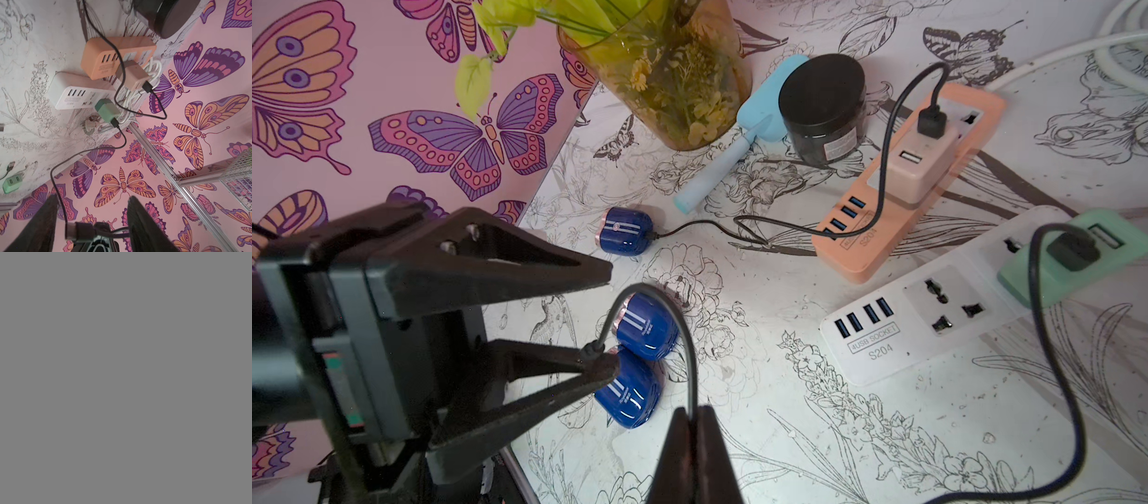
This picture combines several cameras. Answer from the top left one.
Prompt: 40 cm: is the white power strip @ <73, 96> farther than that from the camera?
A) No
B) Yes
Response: A

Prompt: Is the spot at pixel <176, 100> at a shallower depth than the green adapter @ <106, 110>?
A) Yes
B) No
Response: B

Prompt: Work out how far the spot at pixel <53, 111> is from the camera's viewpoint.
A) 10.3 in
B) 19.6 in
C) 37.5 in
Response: A

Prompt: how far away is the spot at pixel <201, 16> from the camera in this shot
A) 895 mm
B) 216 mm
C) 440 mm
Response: C

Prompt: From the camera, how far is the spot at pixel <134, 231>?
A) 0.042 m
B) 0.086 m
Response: B

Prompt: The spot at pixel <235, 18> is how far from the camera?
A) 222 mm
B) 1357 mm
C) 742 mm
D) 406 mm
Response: D

